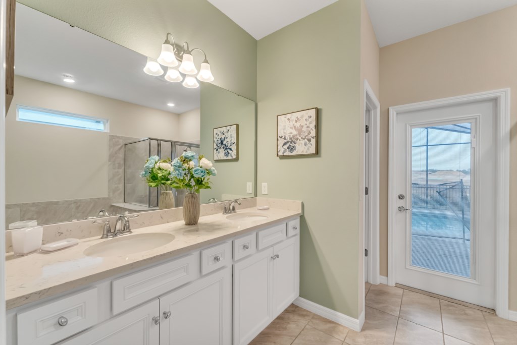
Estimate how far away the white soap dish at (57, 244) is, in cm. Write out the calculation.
Edges: (40, 250), (78, 240)
True span ≈ 18.2 cm
Span in pixels = √((78 − 40)² + (250 − 240)²) = 39 px
Focal length ≈ 220 px
Depth = focal length × true span ÷ span in pixels = 220 × 18.2 ÷ 39 = 102.7 cm
